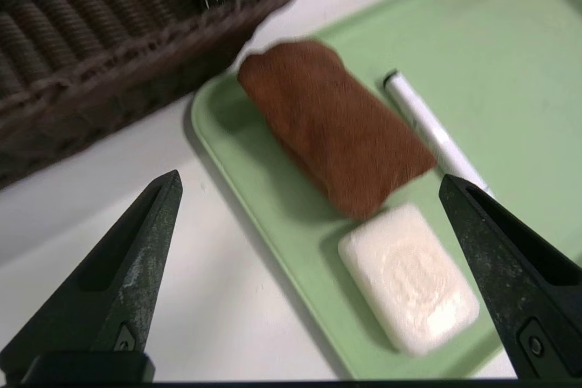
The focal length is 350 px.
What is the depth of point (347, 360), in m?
0.221
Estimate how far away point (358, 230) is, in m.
0.225
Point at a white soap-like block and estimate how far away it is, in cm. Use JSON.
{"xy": [410, 281], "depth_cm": 21.6}
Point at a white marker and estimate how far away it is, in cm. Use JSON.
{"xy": [454, 162], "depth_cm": 25.8}
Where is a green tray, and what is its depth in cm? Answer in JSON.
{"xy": [513, 65], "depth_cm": 31.1}
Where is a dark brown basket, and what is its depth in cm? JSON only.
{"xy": [99, 60], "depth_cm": 16.5}
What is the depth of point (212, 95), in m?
0.262
